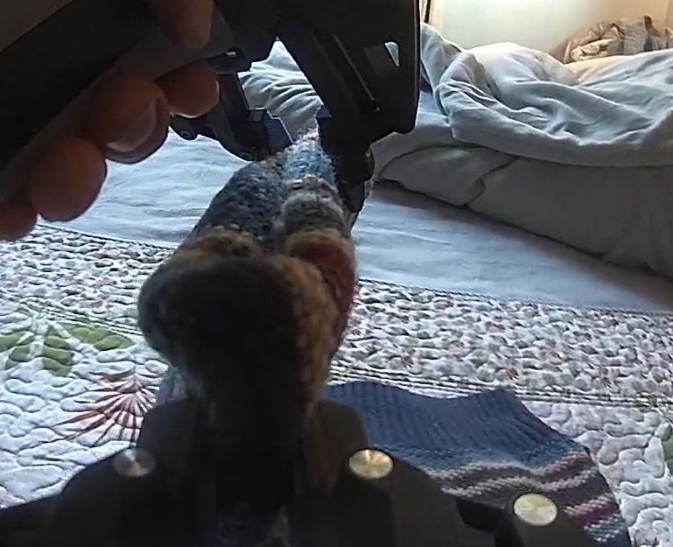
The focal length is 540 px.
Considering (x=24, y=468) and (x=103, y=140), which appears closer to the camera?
(x=103, y=140)

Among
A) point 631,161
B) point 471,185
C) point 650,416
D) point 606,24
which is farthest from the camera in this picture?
point 606,24

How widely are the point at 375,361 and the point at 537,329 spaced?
18.6cm

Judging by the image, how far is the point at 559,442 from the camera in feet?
1.236

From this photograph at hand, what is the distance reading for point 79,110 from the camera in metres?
0.094

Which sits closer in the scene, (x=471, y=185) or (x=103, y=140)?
(x=103, y=140)

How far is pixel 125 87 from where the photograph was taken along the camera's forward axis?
0.101 metres

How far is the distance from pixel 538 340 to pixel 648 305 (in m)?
0.207

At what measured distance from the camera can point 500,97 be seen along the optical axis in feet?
2.773

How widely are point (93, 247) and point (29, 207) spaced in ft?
1.775

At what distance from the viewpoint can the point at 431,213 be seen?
0.771m

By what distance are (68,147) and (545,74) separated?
3.311 ft

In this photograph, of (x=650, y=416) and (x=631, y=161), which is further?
(x=631, y=161)

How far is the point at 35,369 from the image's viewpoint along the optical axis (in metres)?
0.398

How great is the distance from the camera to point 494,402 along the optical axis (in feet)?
1.439

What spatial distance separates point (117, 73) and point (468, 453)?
13.16 inches

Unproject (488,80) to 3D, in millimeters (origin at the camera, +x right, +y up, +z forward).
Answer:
(283, 339, 897)

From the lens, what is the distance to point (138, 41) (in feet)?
0.335

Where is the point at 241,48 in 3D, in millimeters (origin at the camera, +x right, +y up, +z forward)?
(-28, 70, 155)

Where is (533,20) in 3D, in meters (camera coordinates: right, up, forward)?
(0.733, 0.870, 1.672)

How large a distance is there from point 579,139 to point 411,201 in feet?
0.888

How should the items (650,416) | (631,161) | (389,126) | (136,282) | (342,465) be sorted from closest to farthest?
(342,465)
(389,126)
(650,416)
(136,282)
(631,161)

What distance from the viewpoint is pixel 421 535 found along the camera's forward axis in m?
0.067
